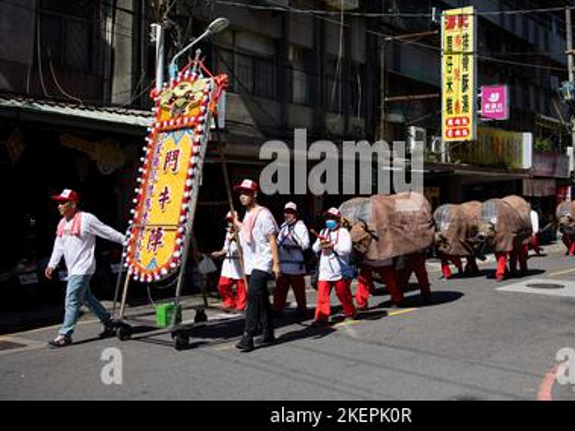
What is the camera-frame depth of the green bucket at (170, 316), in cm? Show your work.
Edges: (155, 315), (181, 315)
True size parallel to the image plane ≈ 31.8 cm
Size in the image = 181 − 155 = 26 px
Focal length ≈ 670 px
Distance from the camera = focal length × true size / size in the image = 670 × 31.8 / 26 = 819.5 cm
